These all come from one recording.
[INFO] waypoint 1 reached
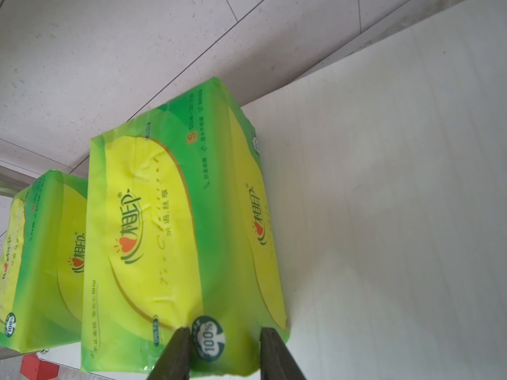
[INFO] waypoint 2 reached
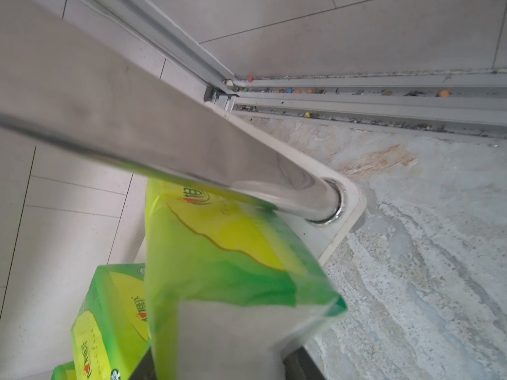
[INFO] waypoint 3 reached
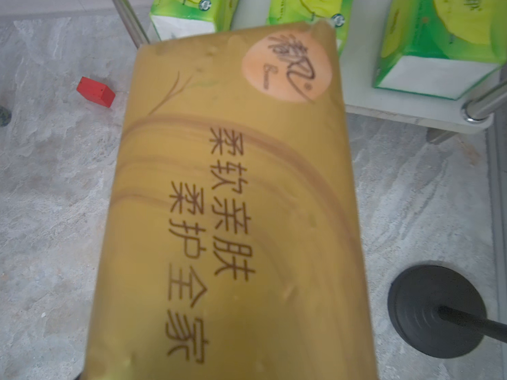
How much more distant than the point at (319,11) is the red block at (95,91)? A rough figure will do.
107 mm
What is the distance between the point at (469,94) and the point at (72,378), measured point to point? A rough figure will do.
689 mm
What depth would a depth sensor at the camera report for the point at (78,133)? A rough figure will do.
426 mm
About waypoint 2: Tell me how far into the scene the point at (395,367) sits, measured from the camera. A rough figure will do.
171 mm
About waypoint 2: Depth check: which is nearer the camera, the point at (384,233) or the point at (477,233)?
The point at (477,233)
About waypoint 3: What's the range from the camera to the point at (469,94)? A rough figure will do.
333 mm
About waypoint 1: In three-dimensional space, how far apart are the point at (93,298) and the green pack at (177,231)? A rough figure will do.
63 mm
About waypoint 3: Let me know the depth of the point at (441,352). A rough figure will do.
321 mm
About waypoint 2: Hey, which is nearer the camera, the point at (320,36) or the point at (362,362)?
The point at (362,362)
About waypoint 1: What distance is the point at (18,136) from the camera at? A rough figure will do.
237 mm
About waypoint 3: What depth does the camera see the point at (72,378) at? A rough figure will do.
320 mm
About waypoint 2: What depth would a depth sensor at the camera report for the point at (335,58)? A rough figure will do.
261 mm
